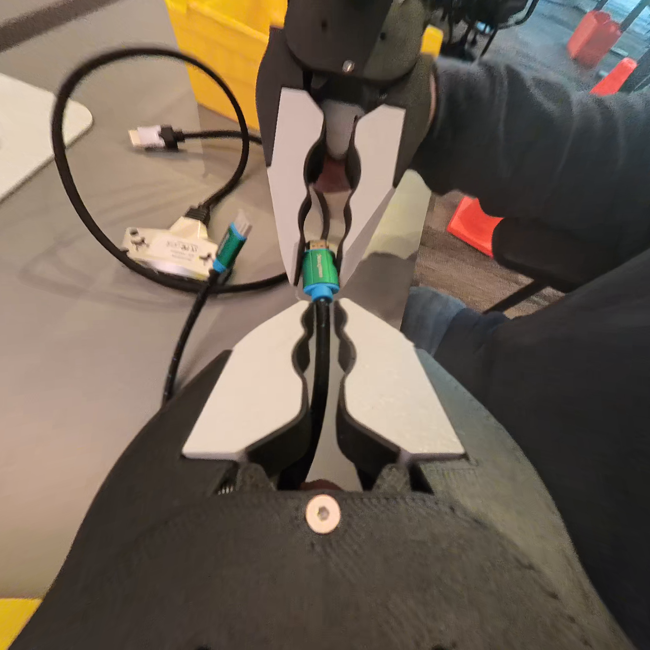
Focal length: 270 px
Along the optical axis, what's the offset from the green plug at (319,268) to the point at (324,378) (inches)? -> -0.8 inches
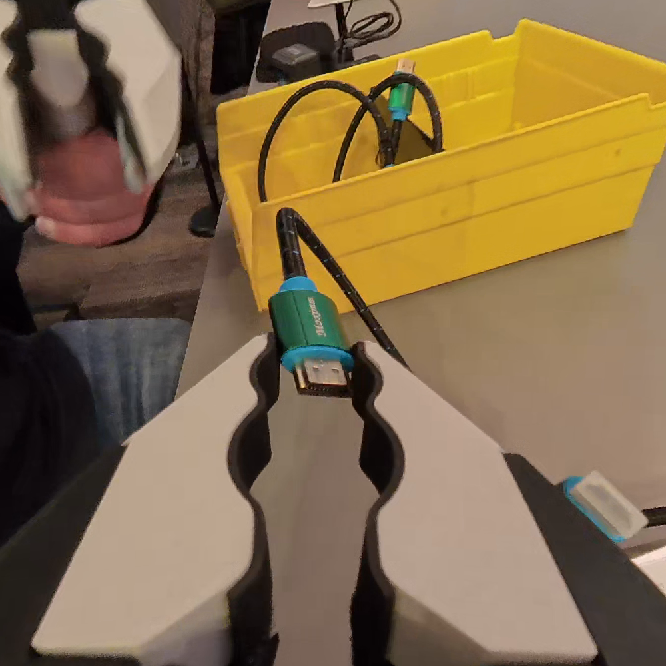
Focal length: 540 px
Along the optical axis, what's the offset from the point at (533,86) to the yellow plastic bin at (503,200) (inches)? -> -5.6 inches
